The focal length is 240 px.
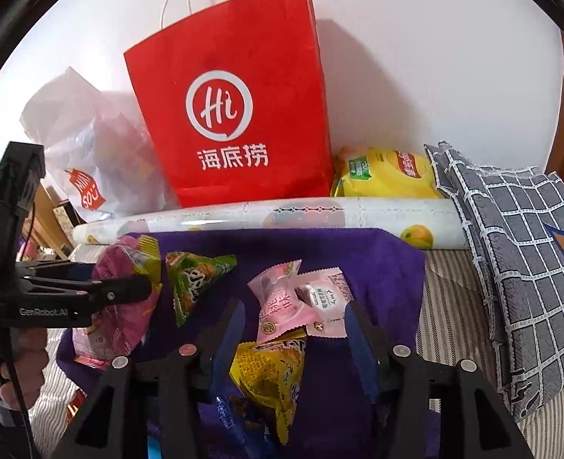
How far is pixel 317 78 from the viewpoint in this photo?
0.184 meters

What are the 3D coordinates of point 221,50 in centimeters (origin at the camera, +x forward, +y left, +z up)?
(17.9, 6.2, 17.8)

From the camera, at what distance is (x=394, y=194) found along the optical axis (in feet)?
0.828

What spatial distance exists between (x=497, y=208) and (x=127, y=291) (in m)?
0.332

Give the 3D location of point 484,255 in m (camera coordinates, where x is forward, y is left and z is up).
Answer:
(0.156, -0.184, -0.020)

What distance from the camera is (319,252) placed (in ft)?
0.740

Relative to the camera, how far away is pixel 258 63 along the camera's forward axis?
18.5 centimetres

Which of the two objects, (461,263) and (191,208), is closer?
(461,263)

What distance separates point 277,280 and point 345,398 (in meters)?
0.107

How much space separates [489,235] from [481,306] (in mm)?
74

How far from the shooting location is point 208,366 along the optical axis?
6.4 cm

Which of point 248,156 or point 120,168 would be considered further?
point 120,168

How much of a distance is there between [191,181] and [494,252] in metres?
0.356

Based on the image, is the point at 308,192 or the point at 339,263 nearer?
the point at 339,263

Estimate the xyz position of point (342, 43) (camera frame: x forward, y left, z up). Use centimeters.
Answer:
(23.5, -7.5, 24.8)

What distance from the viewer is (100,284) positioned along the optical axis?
118 mm

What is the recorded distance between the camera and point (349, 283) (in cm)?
20.2

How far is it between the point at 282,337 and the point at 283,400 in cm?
5.8

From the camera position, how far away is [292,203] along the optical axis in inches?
9.91

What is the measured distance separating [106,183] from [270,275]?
0.296m

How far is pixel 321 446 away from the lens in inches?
4.11
